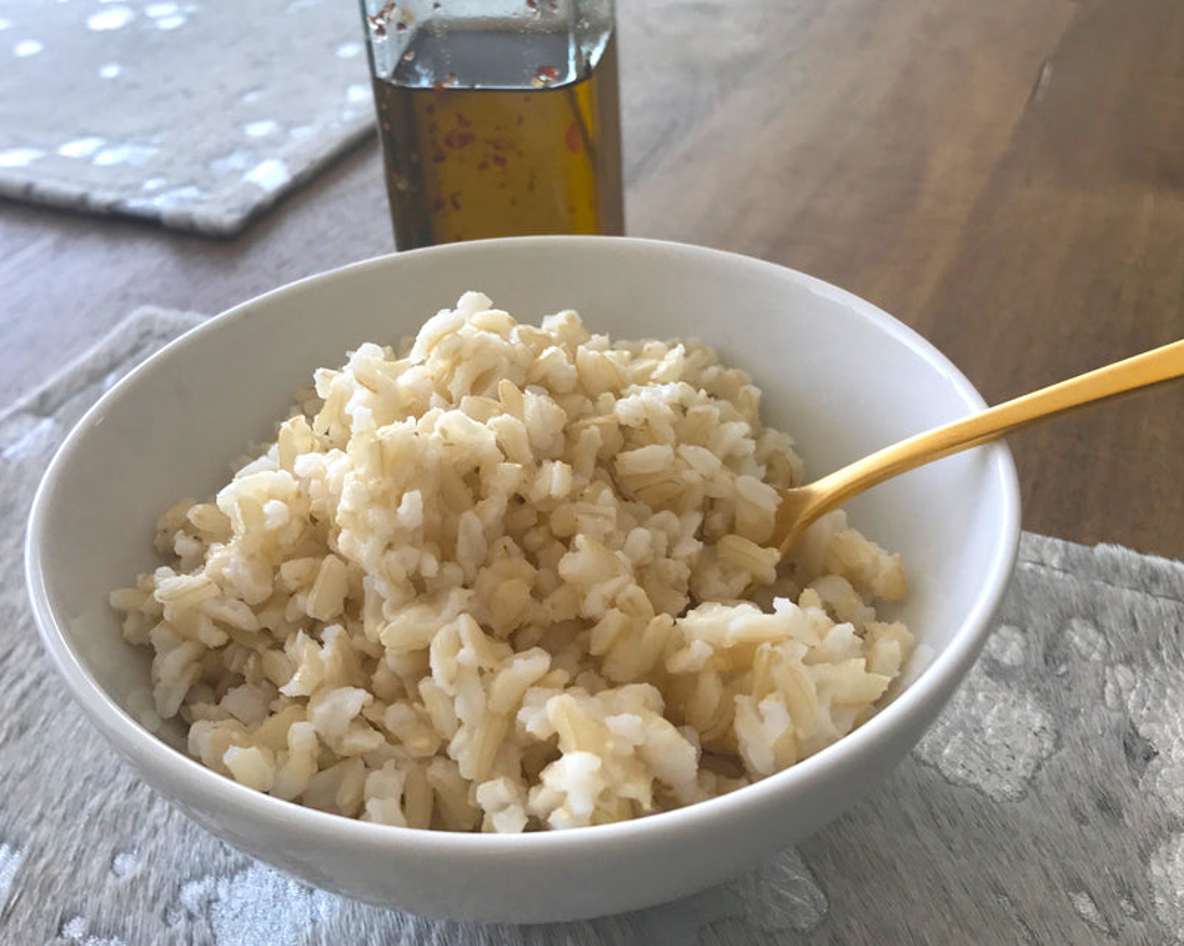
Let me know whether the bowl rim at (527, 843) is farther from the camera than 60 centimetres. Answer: no
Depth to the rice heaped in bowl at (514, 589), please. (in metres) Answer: 0.282 metres
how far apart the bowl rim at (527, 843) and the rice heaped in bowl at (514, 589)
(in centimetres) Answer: 5.6 centimetres
